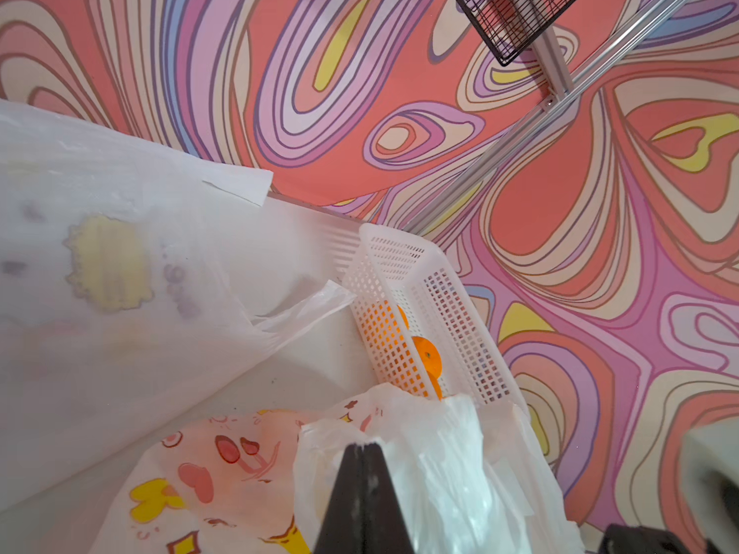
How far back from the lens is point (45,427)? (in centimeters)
The depth is 23.3 cm.
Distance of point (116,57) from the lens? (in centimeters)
Maybe 36.7 cm.
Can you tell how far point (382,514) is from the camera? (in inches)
2.7 in or so.
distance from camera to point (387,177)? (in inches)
Roughly 28.5 in from the viewpoint.
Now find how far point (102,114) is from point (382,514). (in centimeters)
It's about 52.9 cm.
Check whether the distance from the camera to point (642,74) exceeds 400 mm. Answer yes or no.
yes
